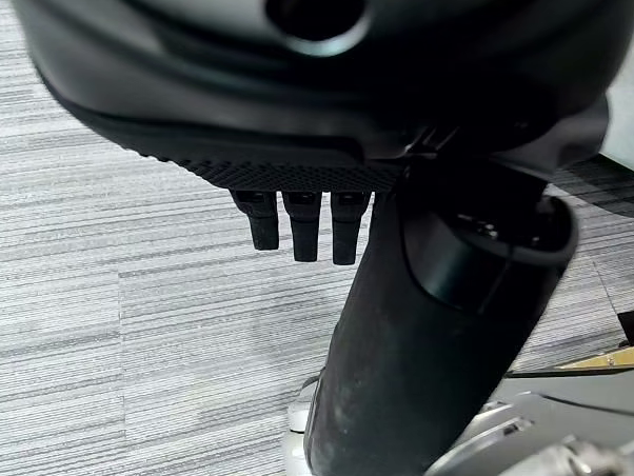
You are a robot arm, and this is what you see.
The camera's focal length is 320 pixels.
* **estimated depth of the surface at (257, 450) (millimetres):** 521
* **the surface at (617, 207) to the surface at (601, 264) straight line (millimetres):** 149
* **the surface at (422, 433) depth value (millimetres):** 73
